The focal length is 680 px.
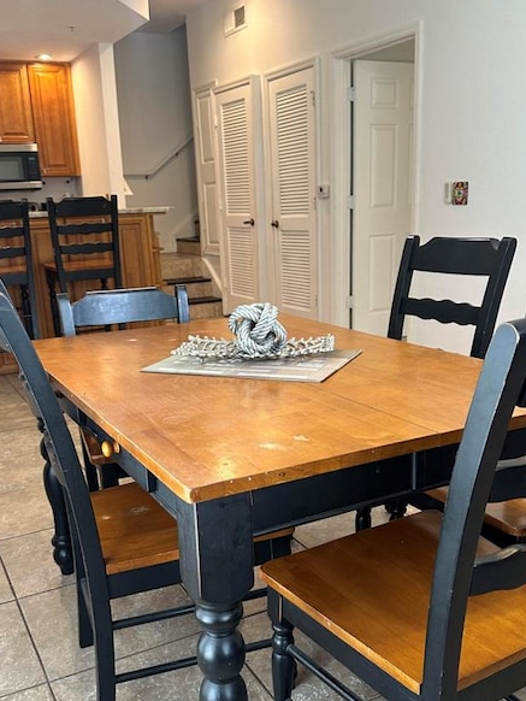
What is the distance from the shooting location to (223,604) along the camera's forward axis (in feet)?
3.31

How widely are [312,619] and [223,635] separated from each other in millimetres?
209

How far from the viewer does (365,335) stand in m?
2.00

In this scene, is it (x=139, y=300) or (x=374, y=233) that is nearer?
(x=139, y=300)

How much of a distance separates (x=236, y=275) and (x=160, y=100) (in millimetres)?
2455

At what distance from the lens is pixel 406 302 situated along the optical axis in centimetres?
222

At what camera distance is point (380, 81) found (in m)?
5.05

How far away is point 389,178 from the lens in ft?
17.0

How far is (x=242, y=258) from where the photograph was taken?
6.37m

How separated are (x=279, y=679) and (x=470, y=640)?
1.57 feet

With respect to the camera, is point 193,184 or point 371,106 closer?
point 371,106

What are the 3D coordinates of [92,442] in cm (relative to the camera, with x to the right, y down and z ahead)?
(-49, 26, 192)

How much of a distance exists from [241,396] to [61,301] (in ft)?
3.34

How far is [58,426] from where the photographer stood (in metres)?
1.25

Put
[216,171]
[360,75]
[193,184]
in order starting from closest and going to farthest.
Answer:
[360,75] < [216,171] < [193,184]

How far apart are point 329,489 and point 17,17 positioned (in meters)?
5.16

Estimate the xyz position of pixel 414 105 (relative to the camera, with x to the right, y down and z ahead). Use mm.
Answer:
(919, -1479, 4241)

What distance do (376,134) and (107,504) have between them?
413 cm

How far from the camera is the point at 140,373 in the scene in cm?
160

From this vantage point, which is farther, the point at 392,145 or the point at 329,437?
the point at 392,145

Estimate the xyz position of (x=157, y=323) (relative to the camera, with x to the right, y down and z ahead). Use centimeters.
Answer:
(-79, -20, 508)

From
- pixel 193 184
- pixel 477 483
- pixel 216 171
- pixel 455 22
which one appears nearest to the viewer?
pixel 477 483

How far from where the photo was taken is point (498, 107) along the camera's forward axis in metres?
3.69
